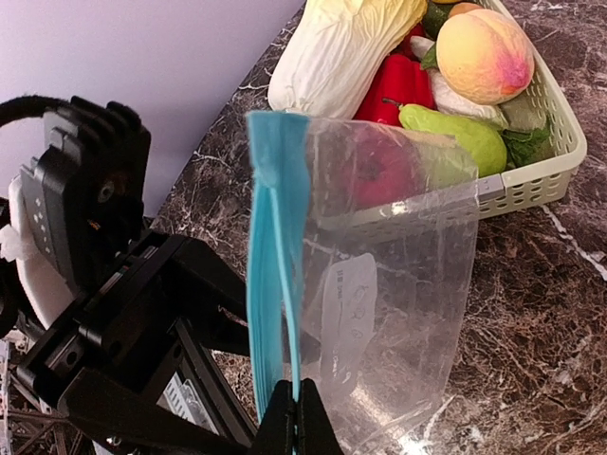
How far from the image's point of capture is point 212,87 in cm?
62.2

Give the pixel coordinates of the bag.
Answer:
(398, 275)

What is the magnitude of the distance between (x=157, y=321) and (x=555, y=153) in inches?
11.90

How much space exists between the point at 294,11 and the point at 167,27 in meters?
0.294

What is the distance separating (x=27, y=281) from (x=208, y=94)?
0.617 metres

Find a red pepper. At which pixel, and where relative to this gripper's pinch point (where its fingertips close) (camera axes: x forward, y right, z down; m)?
(403, 85), offset (0.149, 0.090, -0.170)

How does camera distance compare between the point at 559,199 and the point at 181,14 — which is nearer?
the point at 559,199

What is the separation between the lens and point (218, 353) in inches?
15.46

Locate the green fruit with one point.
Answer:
[458, 136]

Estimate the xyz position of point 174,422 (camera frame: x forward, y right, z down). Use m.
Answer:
(0.091, -0.040, 0.065)

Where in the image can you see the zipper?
(276, 246)

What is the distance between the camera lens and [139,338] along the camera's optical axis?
12.9 cm

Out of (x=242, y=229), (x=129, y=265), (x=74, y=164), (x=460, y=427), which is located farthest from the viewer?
(x=242, y=229)

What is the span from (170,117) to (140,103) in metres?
0.068

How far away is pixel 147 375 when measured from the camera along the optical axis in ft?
0.444

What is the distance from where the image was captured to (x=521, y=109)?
24.1 cm

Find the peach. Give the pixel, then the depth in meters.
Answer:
(484, 52), 0.169 meters

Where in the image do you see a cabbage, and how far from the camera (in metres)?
(332, 52), 0.224 metres

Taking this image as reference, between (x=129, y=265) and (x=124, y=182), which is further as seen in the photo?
(x=129, y=265)

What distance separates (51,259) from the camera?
0.081 m

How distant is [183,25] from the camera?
53.3 centimetres

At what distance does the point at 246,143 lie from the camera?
51.7 centimetres

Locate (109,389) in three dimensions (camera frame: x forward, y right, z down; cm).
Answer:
(8.8, -6.2, 5.4)
